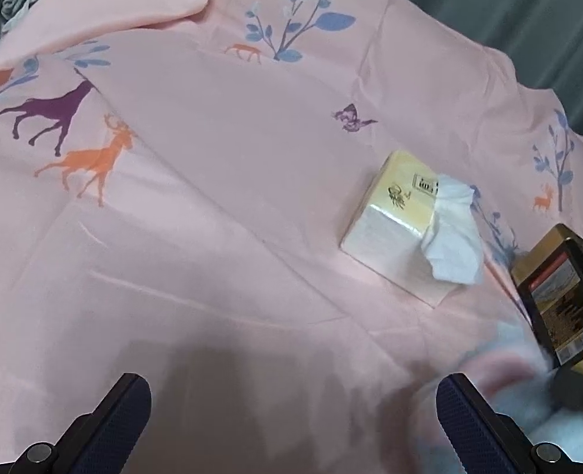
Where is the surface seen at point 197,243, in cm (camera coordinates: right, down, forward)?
(-5.4, 0.3, 20.5)

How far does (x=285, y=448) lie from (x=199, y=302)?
85 mm

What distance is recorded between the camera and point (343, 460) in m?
0.148

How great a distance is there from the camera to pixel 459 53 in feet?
1.832

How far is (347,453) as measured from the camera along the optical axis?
0.496 ft

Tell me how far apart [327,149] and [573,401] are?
12.44 inches

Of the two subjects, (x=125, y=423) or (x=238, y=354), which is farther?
(x=238, y=354)

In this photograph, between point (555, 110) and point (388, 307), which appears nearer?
point (388, 307)

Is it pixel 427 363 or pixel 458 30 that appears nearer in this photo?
pixel 427 363

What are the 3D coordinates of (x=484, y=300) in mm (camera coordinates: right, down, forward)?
(182, 56, 304)

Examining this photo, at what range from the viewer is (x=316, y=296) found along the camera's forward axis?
0.692ft

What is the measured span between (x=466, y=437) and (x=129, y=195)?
0.686 feet

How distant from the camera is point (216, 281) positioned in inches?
7.62

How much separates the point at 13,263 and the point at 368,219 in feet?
0.717

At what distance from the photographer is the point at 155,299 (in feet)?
0.557

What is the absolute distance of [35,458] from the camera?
0.055 m

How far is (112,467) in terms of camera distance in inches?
2.83

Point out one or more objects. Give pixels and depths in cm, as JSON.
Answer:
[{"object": "yellow tissue pack", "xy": [407, 223], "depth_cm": 23.3}, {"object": "toy", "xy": [492, 448], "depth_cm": 6.8}, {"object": "pink sheet", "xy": [121, 254], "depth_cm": 17.9}]
